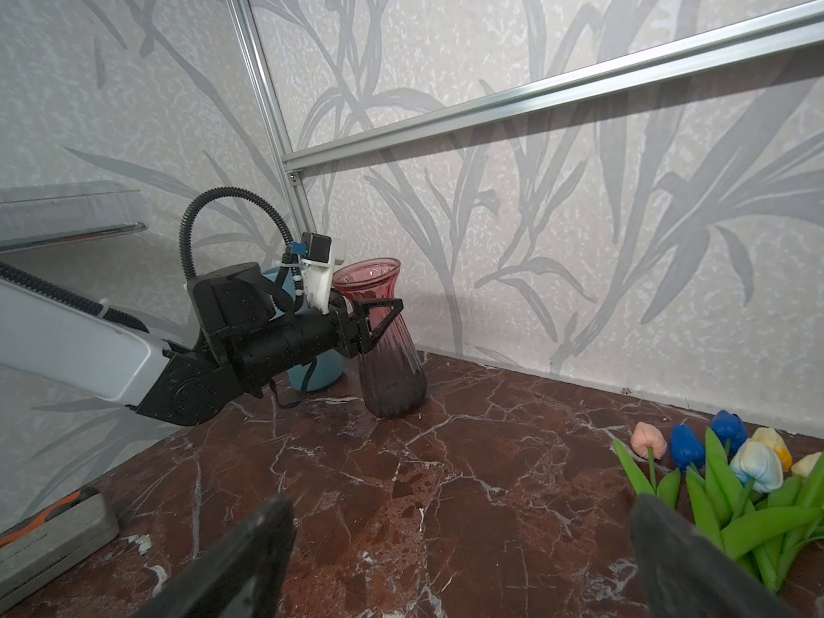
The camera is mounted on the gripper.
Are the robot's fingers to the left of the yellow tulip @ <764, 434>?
yes
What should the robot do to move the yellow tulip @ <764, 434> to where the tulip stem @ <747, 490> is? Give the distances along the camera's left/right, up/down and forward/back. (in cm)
left 5.4 cm, then down 3.3 cm, then back 4.3 cm
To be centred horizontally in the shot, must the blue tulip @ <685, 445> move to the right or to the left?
left
